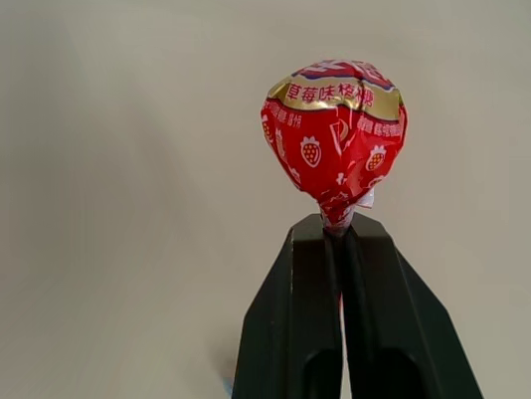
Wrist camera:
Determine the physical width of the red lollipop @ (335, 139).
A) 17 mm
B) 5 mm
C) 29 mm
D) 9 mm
C) 29 mm
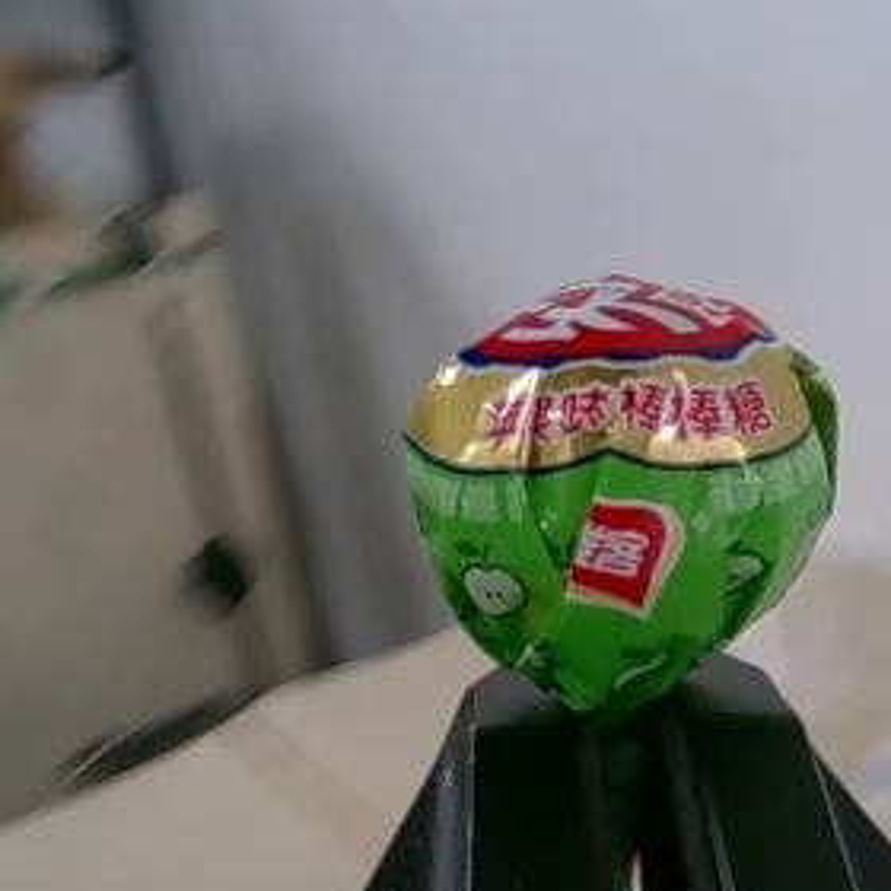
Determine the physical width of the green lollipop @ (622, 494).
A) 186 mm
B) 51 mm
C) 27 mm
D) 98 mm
C) 27 mm
